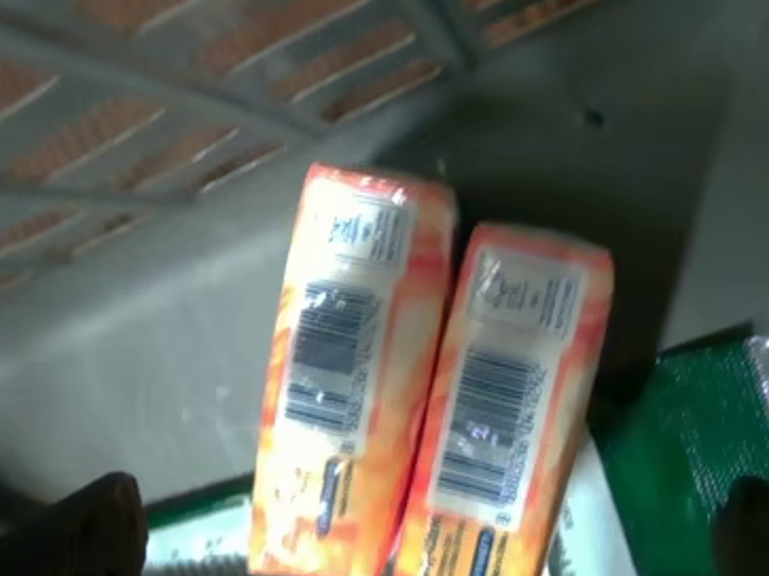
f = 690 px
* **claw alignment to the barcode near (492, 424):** 0.012 m to the right, 0.001 m up.
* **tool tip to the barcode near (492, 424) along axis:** 0.018 m.
